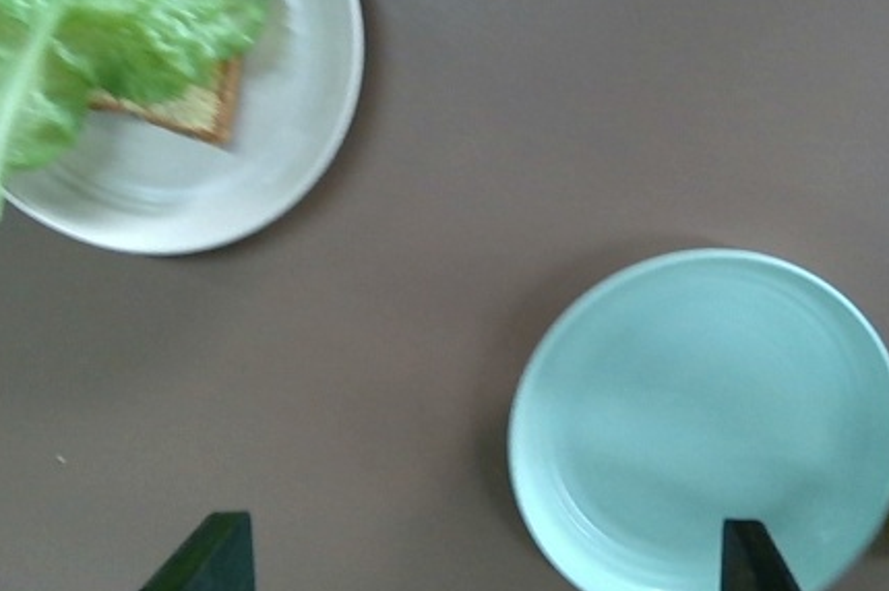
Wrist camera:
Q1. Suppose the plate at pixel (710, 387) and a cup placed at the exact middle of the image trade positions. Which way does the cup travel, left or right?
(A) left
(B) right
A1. B

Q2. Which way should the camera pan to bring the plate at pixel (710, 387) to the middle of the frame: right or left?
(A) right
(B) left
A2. A

